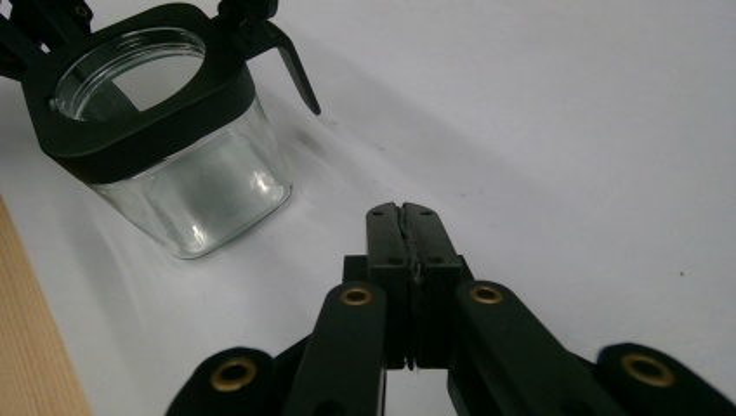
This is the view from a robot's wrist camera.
depth reading for pixel 538,97:
23 cm.
pixel 386,58 camera range:
26 cm.
camera-to-pixel 735,259 distance:
17 cm.
pixel 582,201 depth estimate:
19 cm.
closer to camera (pixel 92,340 vs pixel 422,136):
Pixel 92,340.
depth of pixel 683,219:
18 cm.
